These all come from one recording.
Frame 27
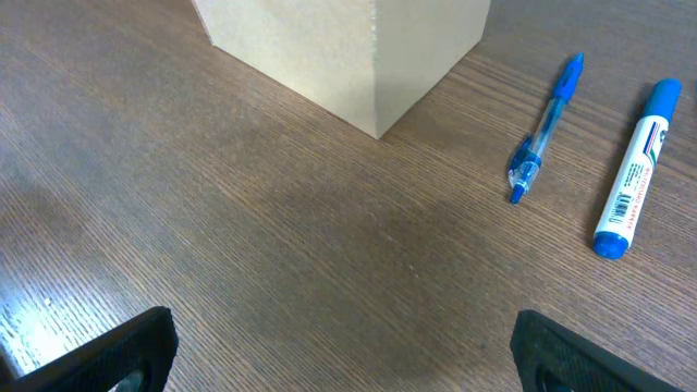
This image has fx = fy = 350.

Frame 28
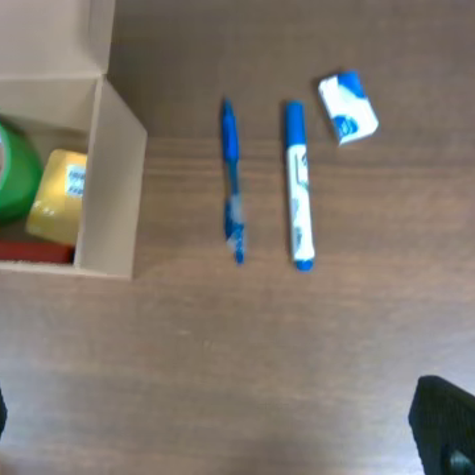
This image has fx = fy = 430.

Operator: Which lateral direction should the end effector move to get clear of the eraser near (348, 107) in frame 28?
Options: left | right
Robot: left
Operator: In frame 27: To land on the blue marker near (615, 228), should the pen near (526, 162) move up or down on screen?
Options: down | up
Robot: down
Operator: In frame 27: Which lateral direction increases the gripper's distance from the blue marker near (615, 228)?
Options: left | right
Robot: left
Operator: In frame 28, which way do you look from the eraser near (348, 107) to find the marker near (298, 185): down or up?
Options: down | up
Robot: down
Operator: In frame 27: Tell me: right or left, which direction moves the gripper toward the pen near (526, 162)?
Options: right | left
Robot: right
